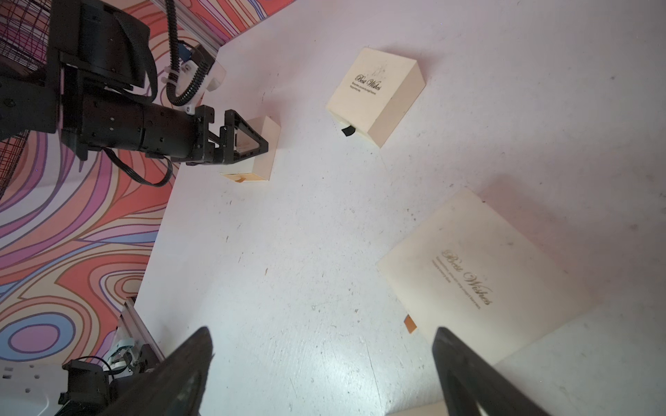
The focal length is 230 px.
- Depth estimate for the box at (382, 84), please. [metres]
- 0.251 m
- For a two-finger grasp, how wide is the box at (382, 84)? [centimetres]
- 8.7 cm
